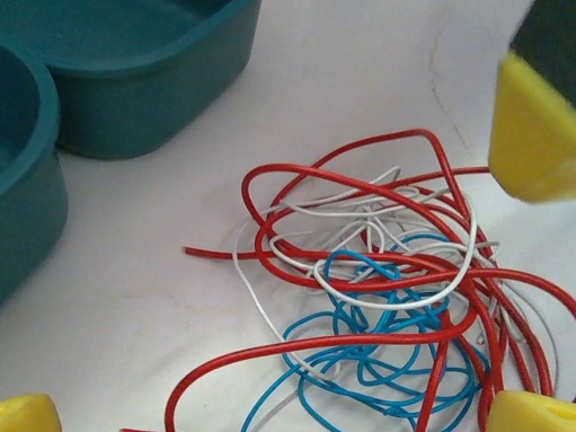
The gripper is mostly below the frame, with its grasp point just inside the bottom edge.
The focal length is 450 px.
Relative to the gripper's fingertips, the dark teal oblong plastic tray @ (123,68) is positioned 2.2 inches to the left, 2.4 inches up and 4.4 inches forward.
